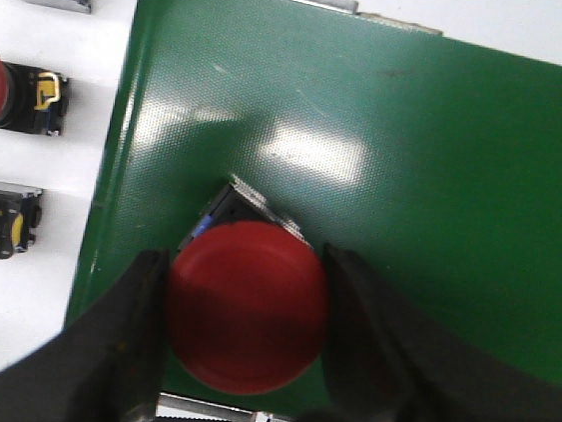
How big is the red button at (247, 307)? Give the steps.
Real size ≈ 3.8 cm
Endpoints: (247, 222), (247, 393)
Size in pixels = 393 - 222 = 171 px
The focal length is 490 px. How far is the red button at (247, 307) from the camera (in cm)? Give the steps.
Depth = focal length * real size / size in pixels = 490 * 3.8 / 171 = 10.9 cm
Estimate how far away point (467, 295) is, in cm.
18.2
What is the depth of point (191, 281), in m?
0.111
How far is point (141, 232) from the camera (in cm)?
17.9
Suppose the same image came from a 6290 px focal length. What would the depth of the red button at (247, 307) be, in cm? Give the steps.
Depth = focal length * real size / size in pixels = 6290 * 3.8 / 171 = 139.8 cm
